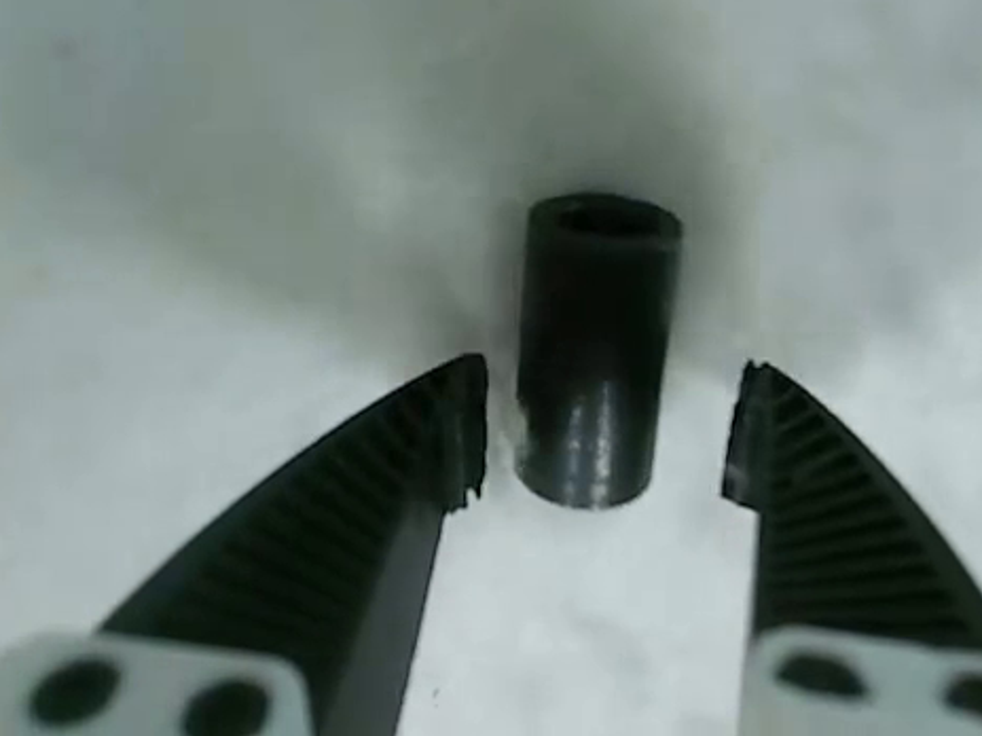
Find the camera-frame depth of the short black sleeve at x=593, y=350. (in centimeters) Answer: 10.8cm
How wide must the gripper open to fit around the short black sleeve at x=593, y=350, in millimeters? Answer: 17mm
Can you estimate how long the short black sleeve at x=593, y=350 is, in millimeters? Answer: 38mm
